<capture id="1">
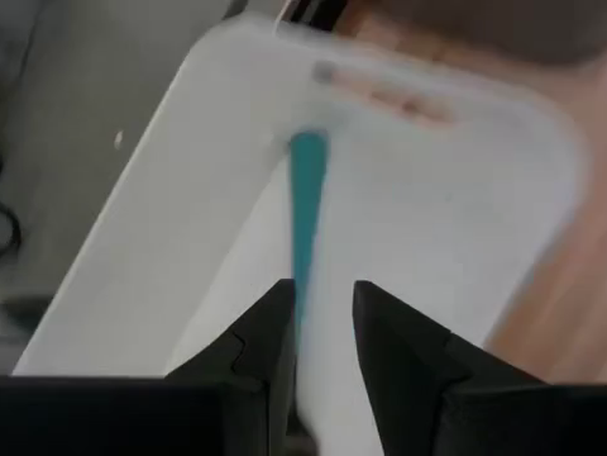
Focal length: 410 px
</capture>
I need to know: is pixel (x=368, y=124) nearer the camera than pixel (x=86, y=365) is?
no
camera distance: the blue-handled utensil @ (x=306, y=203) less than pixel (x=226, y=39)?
no
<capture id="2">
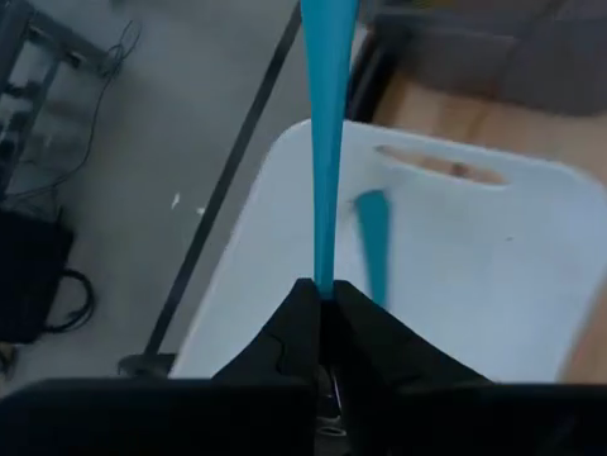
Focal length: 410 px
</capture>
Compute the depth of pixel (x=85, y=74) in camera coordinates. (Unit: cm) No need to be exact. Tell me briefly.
Approximately 245 cm.
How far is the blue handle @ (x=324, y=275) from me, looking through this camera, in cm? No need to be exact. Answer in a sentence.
That's 10 cm.
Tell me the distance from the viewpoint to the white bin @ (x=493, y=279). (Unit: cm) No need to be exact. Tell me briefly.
About 20 cm from the camera.
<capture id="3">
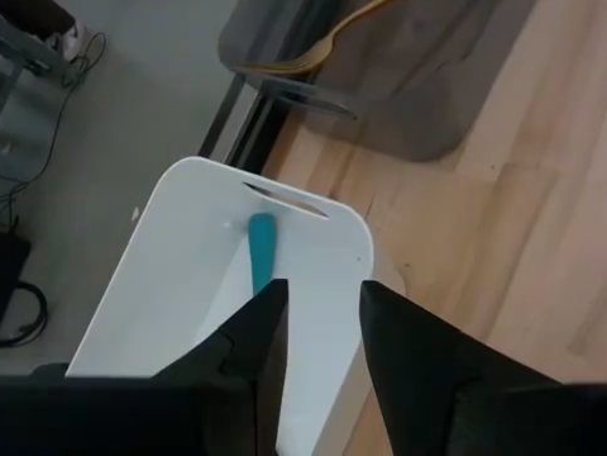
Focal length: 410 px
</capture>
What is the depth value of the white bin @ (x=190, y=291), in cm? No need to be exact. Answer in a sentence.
I'd estimate 26 cm.
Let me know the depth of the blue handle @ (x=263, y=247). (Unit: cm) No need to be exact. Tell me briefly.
Somewhere near 27 cm.
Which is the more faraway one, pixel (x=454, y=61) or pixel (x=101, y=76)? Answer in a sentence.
The farther one is pixel (x=101, y=76).
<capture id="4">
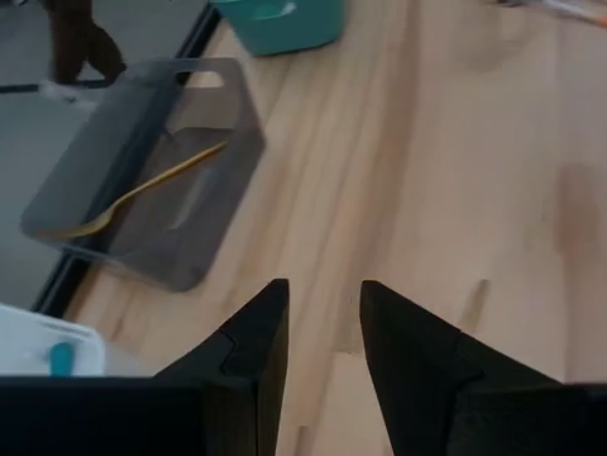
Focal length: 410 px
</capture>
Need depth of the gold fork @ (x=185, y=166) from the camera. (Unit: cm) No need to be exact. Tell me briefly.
38 cm.
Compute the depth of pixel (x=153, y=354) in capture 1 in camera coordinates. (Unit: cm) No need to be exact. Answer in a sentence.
Pixel (x=153, y=354) in capture 1 sits about 21 cm away.
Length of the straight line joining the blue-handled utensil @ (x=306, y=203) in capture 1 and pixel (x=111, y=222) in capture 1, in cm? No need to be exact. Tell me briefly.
Straight line: 9 cm.
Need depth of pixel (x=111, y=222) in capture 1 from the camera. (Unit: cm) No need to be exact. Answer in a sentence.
I'd say 16 cm.
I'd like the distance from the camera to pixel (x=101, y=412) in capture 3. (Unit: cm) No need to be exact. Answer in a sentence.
It's about 3 cm away.
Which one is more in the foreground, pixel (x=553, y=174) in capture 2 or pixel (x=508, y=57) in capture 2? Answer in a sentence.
The nearer one is pixel (x=553, y=174) in capture 2.
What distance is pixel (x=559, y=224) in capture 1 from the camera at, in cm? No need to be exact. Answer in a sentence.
It's about 16 cm away.
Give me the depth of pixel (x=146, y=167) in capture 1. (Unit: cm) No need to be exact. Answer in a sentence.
It's about 16 cm away.
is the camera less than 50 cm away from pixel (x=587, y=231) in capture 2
yes
